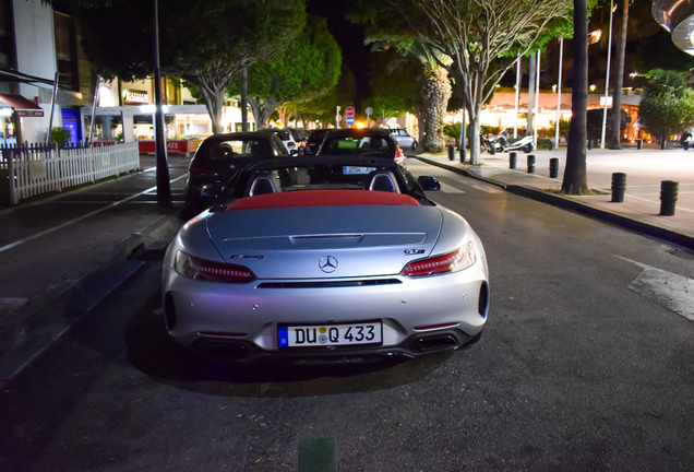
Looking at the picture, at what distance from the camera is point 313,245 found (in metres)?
3.44

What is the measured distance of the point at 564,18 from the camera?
24469 millimetres

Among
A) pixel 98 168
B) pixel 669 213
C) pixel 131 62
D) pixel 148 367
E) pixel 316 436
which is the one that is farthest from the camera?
pixel 131 62

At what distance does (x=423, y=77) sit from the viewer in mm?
36719

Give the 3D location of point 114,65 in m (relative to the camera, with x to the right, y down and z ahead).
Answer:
(-9.49, -6.96, 25.59)

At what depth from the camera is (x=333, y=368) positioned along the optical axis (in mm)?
4152

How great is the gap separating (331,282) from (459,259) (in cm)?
79

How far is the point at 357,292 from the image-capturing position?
333cm

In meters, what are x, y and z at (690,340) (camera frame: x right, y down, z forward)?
(2.58, 0.78, 4.73)

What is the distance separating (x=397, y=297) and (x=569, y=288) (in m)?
3.49

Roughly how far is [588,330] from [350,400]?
7.48 ft

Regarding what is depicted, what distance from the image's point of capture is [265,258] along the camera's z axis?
11.1 ft

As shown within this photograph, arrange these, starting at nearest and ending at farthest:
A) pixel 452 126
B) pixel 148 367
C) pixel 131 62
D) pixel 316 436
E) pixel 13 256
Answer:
pixel 316 436, pixel 148 367, pixel 13 256, pixel 131 62, pixel 452 126

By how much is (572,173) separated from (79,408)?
12965mm

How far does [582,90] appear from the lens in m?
14.3

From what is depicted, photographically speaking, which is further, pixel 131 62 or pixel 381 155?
pixel 131 62

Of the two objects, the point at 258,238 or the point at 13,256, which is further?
the point at 13,256

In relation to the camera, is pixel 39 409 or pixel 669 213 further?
pixel 669 213

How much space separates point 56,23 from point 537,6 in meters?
29.1

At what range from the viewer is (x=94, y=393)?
3.82 meters

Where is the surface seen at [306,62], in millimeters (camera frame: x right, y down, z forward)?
(-3157, -13342, 48469)

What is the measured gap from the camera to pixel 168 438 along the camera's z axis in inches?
127

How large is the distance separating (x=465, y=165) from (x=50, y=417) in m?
23.0
